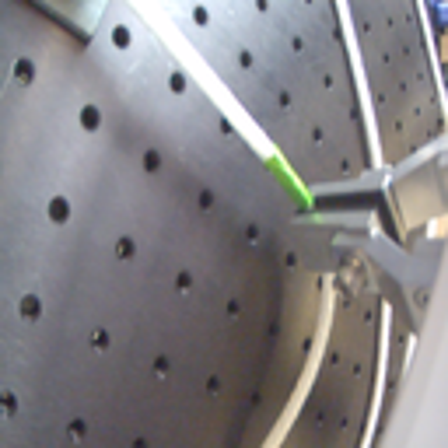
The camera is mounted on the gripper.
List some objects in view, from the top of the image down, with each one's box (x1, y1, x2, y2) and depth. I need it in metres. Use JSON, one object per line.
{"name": "gray metal plate", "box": [0, 0, 378, 448], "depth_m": 0.128}
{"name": "gray metal plate", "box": [354, 0, 441, 161], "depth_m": 0.240}

